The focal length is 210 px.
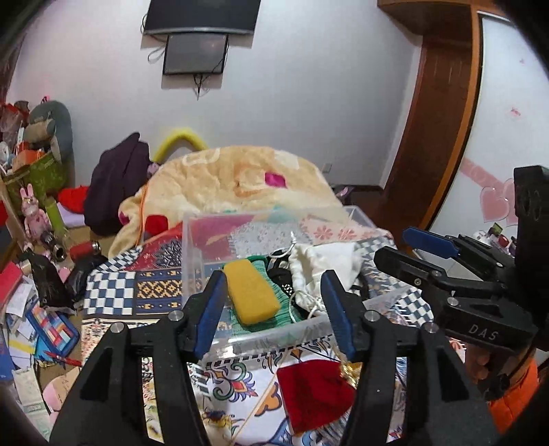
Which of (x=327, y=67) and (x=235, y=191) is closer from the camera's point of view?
(x=235, y=191)

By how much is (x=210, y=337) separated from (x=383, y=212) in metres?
2.24

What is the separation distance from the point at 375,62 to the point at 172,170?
1.96 meters

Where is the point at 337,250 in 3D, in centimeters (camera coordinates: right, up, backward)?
(7.6, -3.6, -24.8)

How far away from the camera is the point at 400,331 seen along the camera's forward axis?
62 mm

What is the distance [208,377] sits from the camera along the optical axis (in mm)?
162

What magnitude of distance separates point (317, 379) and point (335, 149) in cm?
193.4

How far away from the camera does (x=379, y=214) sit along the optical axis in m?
1.93

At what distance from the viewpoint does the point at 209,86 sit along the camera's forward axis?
3.819ft

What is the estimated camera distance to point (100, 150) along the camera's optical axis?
1075 millimetres

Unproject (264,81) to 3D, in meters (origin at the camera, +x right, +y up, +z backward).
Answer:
(-0.074, 1.002, -1.264)

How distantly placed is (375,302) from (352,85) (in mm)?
1894

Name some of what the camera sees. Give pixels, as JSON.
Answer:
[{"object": "clear bin", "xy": [275, 338]}]

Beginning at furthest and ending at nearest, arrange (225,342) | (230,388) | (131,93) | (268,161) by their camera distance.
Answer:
(131,93) → (268,161) → (230,388) → (225,342)

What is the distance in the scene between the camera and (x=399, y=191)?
2061 millimetres

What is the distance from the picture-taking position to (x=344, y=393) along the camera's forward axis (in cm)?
13.5

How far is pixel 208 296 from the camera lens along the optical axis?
89 millimetres

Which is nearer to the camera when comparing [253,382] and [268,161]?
[253,382]
